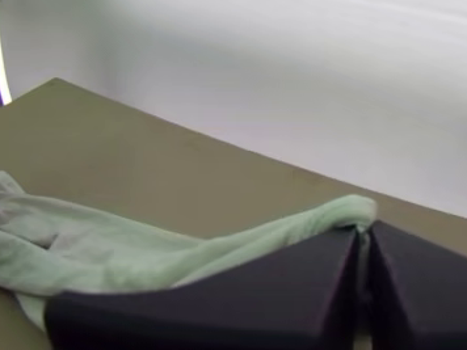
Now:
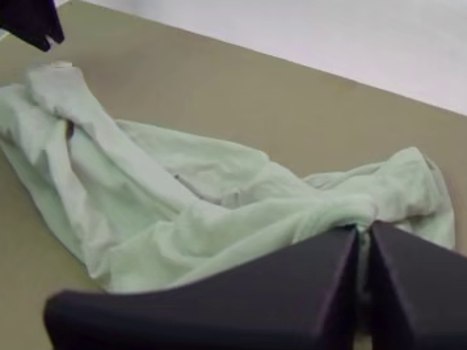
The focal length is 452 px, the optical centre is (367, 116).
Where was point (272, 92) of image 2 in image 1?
[241, 188]
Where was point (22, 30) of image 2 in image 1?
moved
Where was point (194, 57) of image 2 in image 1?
[168, 148]
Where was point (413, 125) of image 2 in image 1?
hidden
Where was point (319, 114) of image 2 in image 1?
[286, 211]
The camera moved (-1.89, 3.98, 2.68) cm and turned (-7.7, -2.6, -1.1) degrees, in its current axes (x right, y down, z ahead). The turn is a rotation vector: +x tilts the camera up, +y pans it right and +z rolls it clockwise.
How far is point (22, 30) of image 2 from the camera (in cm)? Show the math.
In image 1: it moved, so can't triangulate
Depth by eye ~ 40.3 cm
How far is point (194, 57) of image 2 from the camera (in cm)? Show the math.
In image 1: (168, 148)
Lens distortion: too large to triangulate
Depth by eye ~ 56.3 cm
